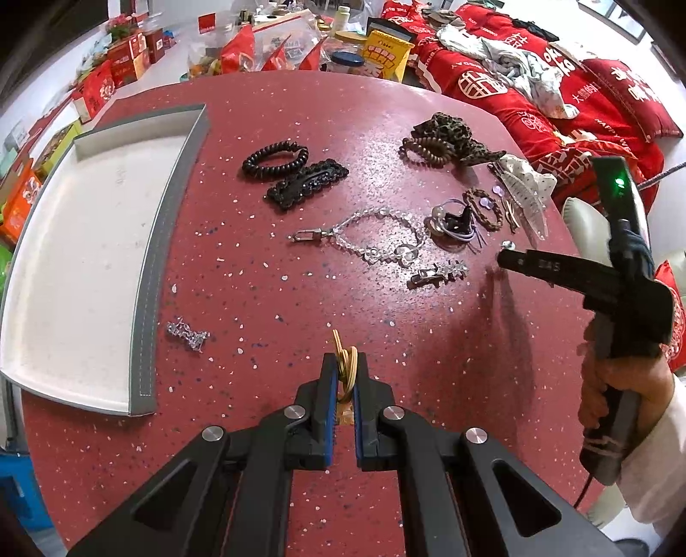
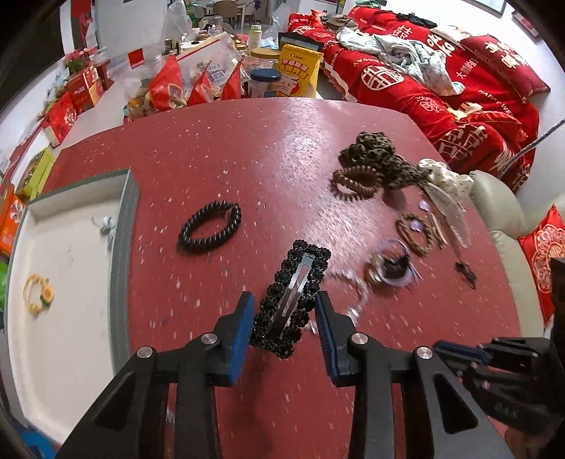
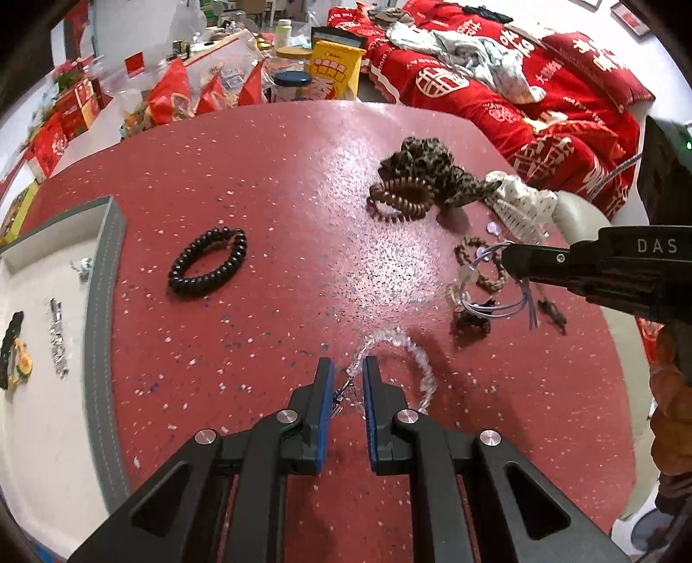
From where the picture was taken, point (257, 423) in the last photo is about 0.074 m away.
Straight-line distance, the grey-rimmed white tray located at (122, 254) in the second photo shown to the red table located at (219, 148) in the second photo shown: 0.172 m.
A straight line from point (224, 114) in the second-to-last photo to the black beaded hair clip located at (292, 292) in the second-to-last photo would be 0.292 m long.
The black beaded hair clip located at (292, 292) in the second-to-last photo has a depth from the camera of 0.122 m.
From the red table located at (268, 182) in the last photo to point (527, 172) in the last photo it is 0.907 m.
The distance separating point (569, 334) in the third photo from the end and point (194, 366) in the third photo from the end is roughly 0.388 m.
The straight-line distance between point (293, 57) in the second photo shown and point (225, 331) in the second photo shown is 0.750 m.
